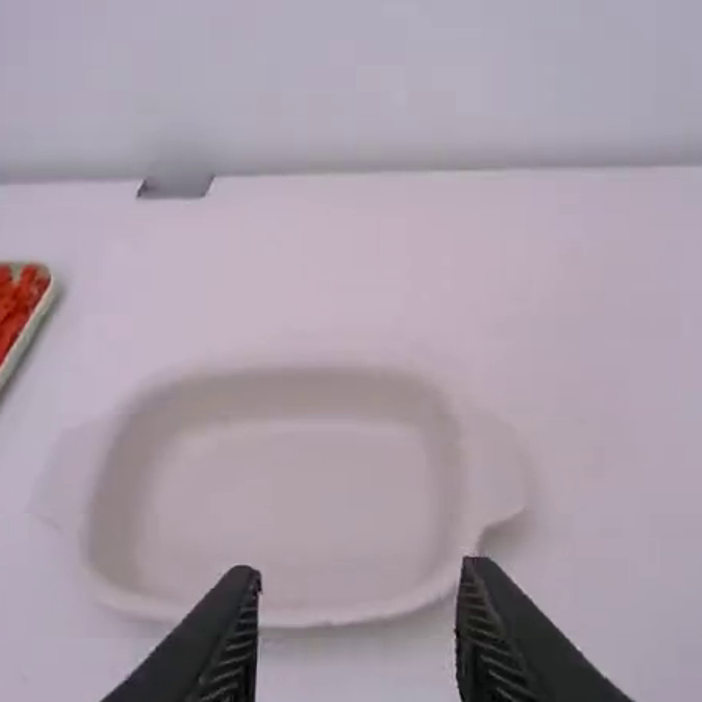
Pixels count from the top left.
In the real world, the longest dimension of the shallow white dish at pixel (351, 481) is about 21.0 cm.
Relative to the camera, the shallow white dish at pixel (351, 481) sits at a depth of 33.2 cm.
